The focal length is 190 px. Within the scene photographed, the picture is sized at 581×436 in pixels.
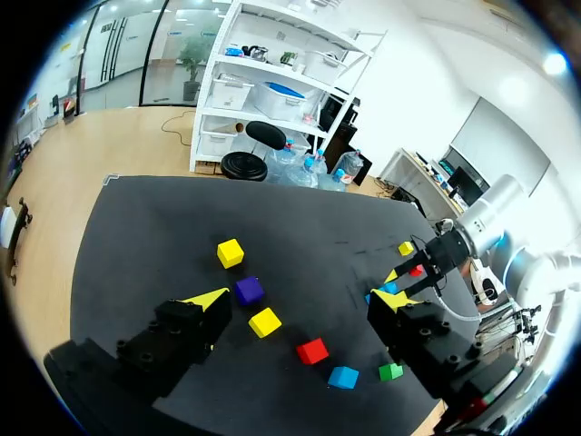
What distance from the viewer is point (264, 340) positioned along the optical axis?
22.8 centimetres

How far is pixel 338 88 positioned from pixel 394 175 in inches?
77.61

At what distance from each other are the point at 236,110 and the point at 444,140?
3.42 metres

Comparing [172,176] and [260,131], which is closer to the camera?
[172,176]

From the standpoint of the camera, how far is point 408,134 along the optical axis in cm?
240.0

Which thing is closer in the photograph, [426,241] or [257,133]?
[426,241]

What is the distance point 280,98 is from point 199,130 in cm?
66.1

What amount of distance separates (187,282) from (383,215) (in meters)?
0.60

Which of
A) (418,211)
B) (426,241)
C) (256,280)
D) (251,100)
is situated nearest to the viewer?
(256,280)

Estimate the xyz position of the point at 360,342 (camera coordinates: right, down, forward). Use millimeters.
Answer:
(108, 213, 275)

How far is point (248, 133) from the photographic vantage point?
3.800 ft

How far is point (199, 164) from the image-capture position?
147.5cm

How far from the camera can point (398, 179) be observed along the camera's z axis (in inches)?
122.97

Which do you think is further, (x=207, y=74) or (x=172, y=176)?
(x=207, y=74)

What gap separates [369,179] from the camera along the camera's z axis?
284.5 centimetres

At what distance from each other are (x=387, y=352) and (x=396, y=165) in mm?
3220

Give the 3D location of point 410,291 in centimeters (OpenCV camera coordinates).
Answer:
(22.9, 14.2, 32.6)

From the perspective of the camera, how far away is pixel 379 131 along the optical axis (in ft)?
7.62

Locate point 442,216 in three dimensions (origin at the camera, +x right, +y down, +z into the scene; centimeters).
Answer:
(239.6, -8.9, 255.0)

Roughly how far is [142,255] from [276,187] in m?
0.34

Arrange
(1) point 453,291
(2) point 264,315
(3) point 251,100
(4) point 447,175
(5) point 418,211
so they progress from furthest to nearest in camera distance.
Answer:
(4) point 447,175 → (3) point 251,100 → (5) point 418,211 → (1) point 453,291 → (2) point 264,315

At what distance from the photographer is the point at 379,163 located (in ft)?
9.19

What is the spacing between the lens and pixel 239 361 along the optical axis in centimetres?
19.3
